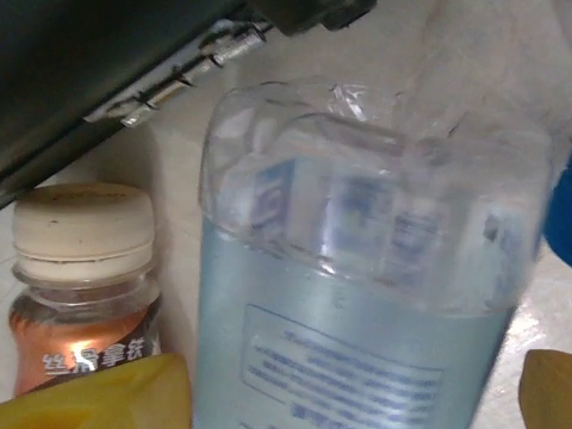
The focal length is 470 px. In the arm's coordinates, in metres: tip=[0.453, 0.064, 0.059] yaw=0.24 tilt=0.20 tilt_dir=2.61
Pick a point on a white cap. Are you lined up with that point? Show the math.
White cap: at (80, 232)
Where the gripper would land: (353, 378)
Offset right in the image ≈ -0.068 m
Offset up in the image ≈ 0.022 m
Image right, in the arm's axes = (cos(yaw), sin(yaw)) = (cos(0.24), sin(0.24)) = (0.971, 0.238)
Image up, in the arm's axes = (-sin(yaw), cos(yaw)) = (-0.238, 0.971)
Move = offset right × image right + offset up × image up = -0.068 × (0.971, 0.238) + 0.022 × (-0.238, 0.971) = (-0.071, 0.005) m
Goal = tip + move = (0.453, 0.064) + (-0.071, 0.005) = (0.382, 0.069) m
Length of the move = √((-0.071)² + 0.005²) = 0.071 m
Lined up (within 0.02 m)? 0.071 ≥ 0.02, so no
